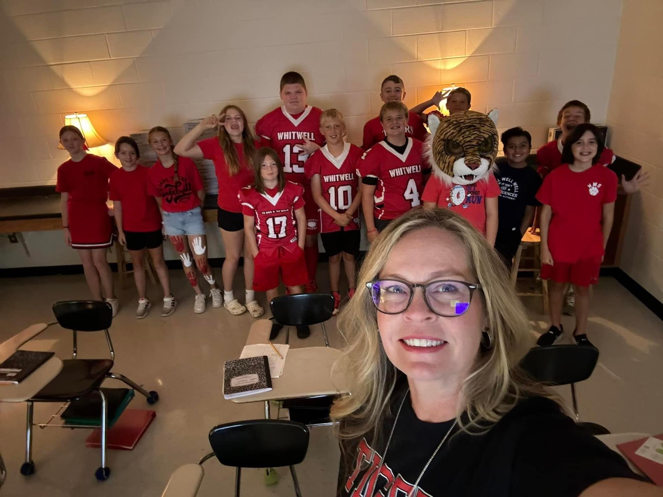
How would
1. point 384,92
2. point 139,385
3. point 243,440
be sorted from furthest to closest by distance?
point 384,92 → point 139,385 → point 243,440

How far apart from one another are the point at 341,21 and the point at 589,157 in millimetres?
2207

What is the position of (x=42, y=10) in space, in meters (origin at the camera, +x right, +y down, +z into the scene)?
(-2.42, -1.99, 3.62)

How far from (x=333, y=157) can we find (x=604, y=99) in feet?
7.96

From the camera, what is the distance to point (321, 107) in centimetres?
378

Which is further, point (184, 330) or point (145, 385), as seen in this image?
point (184, 330)

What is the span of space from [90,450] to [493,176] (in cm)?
271

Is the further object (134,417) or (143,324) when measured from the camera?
(143,324)

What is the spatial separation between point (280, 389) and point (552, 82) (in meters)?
3.39

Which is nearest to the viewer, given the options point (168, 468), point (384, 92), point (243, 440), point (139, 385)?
point (243, 440)

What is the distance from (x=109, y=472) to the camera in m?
2.15

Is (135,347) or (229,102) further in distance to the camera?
(229,102)

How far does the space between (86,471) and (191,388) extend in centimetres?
69

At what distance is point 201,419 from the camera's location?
8.06 ft

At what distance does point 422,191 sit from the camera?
3070 mm

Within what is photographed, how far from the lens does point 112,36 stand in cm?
366

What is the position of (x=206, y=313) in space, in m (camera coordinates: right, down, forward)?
(-1.05, 0.54, 3.61)

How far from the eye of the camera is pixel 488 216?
2.58 m

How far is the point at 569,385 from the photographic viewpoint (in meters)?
2.49

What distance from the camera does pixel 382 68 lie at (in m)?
3.64

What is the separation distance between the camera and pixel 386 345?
3.35 feet

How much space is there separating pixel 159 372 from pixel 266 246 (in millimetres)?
1104

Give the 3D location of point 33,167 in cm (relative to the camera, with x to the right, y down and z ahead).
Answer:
(-282, -76, 410)
